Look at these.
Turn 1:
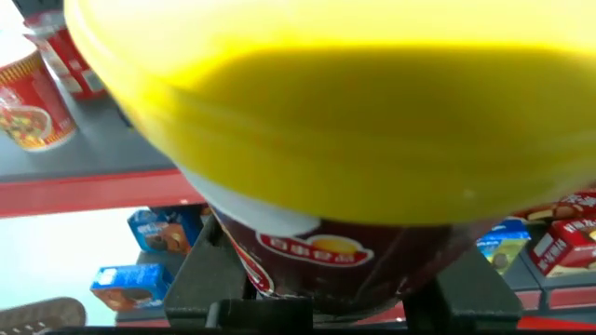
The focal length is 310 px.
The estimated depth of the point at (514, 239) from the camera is 23 inches.
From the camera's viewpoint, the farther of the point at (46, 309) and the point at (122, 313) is the point at (122, 313).
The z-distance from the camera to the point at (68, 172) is 13 inches.
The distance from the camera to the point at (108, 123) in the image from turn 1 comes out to 16 inches.
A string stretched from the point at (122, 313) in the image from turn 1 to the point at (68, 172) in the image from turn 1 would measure 16 inches.
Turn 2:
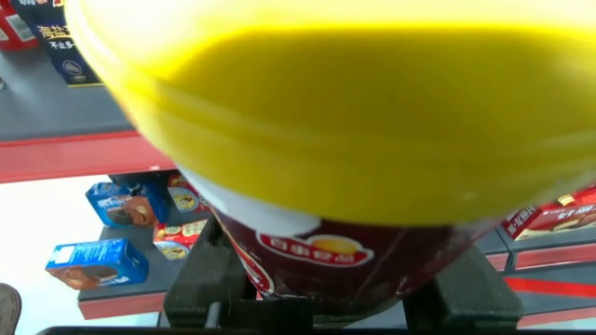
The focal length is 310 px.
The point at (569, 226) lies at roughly 25 inches from the camera.
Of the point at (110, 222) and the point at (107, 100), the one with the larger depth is the point at (110, 222).
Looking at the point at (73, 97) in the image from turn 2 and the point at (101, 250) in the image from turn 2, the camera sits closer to the point at (73, 97) in the image from turn 2.
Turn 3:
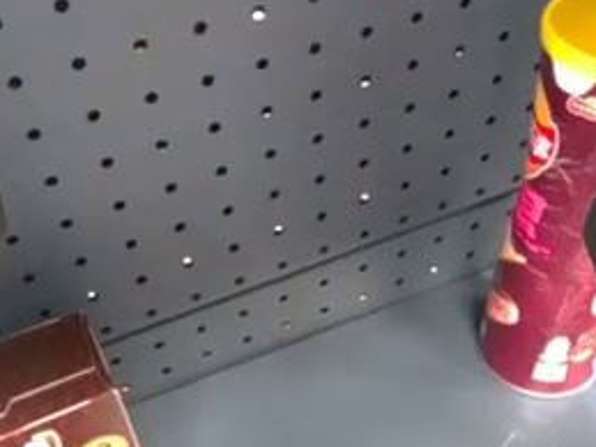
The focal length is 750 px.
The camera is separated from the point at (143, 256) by 14 inches.
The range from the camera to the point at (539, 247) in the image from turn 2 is 25 inches.
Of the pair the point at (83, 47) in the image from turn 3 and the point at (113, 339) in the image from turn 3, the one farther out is the point at (113, 339) in the image from turn 3.
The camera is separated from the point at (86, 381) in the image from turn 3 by 10 inches.
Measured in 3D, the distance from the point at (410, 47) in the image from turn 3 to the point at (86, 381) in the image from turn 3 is 8 inches.
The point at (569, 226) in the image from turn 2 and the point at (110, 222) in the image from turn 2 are 38 inches apart.
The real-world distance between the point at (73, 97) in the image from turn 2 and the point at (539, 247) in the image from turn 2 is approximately 33 inches.
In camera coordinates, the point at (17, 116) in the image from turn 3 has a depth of 11 inches.
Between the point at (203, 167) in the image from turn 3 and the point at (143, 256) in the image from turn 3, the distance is 2 inches.
